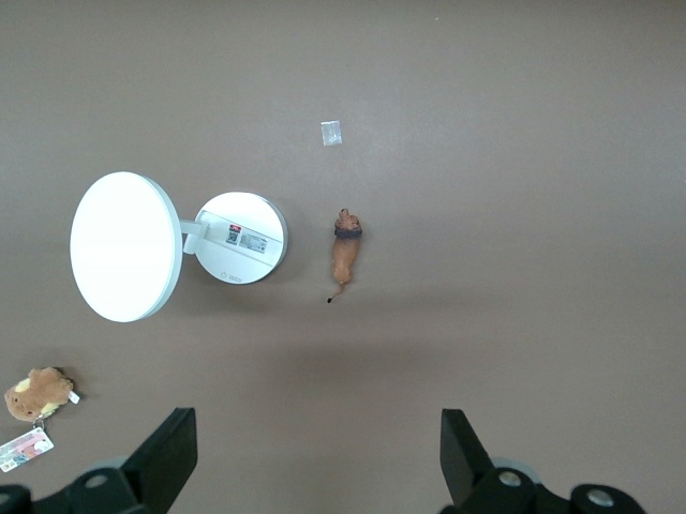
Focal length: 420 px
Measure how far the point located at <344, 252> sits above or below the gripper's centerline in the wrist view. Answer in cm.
4.4 up

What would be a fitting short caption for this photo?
Animal figures and a white round device

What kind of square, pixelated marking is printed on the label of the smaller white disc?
A QR code

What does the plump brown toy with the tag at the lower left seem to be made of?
Soft plush fabric

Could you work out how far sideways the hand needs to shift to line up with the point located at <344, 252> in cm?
0.8 to the right

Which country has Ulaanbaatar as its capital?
Mongolia

